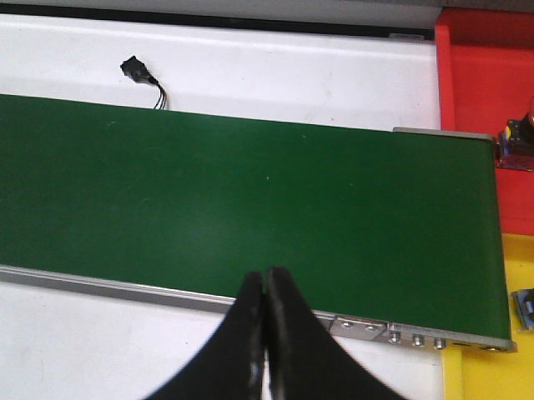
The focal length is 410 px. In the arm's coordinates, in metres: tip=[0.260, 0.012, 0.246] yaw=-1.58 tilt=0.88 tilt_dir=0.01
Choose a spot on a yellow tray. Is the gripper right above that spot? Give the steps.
Yellow tray: pixel (476, 374)
Spot straight below the gripper: (283, 370)
Gap right in the image ~ 0.145 m
Gap up in the image ~ 0.001 m
Image right, in the arm's axes = (cos(yaw), sin(yaw)) = (cos(-1.58), sin(-1.58)) = (-0.009, -1.000)
Image up, in the arm's axes = (-sin(yaw), cos(yaw)) = (1.000, -0.009)
Move = gap right * image right + gap up * image up = 0.145 * (-0.009, -1.000) + 0.001 * (1.000, -0.009) = (0.000, -0.145) m
New position = tip + move = (0.260, 0.012) + (0.000, -0.145) = (0.260, -0.133) m
Length of the move = sqrt(0.000**2 + (-0.145)**2) = 0.145 m
Lined up (within 0.02 m)? 0.145 >= 0.02, so no
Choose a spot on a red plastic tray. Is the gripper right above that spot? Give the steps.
Red plastic tray: pixel (485, 46)
Spot straight below the gripper: (283, 370)
Gap right in the image ~ 0.230 m
Gap up in the image ~ 0.324 m
Image right, in the arm's axes = (cos(yaw), sin(yaw)) = (cos(-1.58), sin(-1.58)) = (-0.009, -1.000)
Image up, in the arm's axes = (-sin(yaw), cos(yaw)) = (1.000, -0.009)
Move = gap right * image right + gap up * image up = 0.230 * (-0.009, -1.000) + 0.324 * (1.000, -0.009) = (0.322, -0.233) m
New position = tip + move = (0.260, 0.012) + (0.322, -0.233) = (0.582, -0.221) m
Length of the move = sqrt(0.322**2 + (-0.233)**2) = 0.397 m
Lined up (within 0.02 m)? 0.397 >= 0.02, so no
